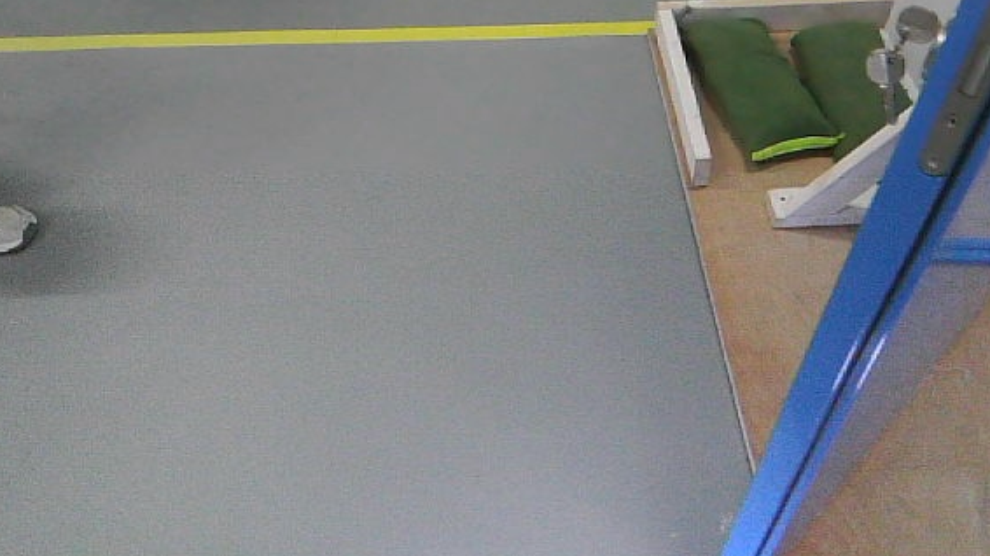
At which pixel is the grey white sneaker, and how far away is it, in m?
(13, 228), 1.668 m
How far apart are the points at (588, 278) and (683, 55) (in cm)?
63.9
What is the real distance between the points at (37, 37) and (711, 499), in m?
1.950
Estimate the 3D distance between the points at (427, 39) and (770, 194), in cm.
92.6
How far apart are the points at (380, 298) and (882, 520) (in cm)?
93.6
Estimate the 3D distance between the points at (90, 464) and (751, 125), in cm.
137.7
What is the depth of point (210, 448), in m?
1.428
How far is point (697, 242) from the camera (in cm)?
167.9
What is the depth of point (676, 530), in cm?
132.5
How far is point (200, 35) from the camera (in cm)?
218.5
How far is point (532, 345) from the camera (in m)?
1.544
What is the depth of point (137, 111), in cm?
200.9
